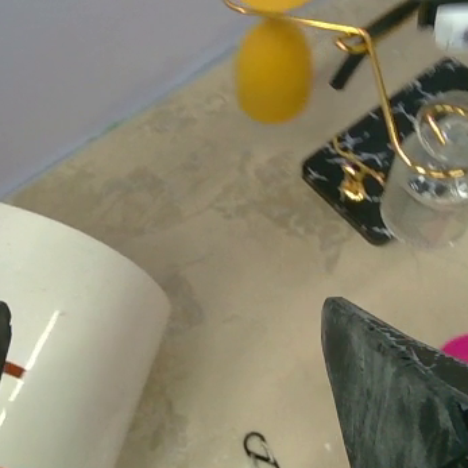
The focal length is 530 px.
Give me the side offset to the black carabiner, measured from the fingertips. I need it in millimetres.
Right: 78 millimetres
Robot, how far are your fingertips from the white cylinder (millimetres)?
244 millimetres
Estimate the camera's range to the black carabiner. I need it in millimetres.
517 millimetres
